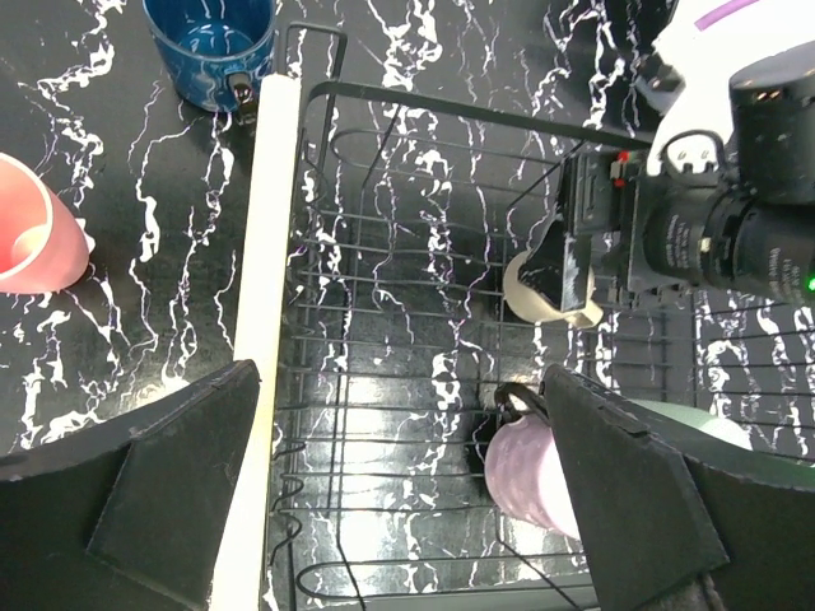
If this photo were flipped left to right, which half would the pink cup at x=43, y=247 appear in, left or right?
Right
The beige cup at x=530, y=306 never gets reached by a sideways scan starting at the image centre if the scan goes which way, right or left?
Left
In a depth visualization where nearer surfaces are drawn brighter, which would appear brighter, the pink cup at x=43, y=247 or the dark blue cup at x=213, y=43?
The pink cup
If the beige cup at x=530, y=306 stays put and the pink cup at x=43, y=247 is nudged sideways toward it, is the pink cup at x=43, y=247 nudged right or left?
Right
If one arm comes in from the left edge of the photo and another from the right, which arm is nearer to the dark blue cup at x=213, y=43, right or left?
Left
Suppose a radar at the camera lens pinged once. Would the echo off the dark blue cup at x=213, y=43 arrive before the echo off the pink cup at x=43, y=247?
No
